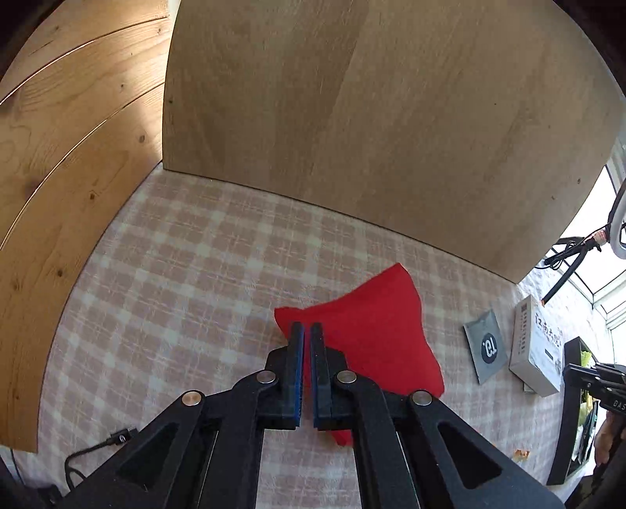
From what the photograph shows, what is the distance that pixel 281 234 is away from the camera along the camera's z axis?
0.22m

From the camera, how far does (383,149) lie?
18.7cm

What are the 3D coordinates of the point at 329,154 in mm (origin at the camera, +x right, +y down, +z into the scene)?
(17, -98, 197)

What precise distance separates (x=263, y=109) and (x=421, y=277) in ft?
0.73

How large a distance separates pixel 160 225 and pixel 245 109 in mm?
128

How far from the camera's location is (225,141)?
19.3cm

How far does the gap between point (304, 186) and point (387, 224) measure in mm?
97

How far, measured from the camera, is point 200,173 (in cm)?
22.0

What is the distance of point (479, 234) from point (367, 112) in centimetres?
19.2

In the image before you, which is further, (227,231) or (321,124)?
(227,231)

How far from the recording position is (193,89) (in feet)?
0.50

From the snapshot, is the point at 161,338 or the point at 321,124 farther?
the point at 321,124

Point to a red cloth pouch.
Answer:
(376,329)

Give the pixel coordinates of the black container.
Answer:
(567, 411)

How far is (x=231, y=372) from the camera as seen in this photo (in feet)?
0.49

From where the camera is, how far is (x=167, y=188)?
8.29 inches

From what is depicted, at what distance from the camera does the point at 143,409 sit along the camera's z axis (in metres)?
0.12

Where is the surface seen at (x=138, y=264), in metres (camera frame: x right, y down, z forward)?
(-0.145, -0.001, 0.166)
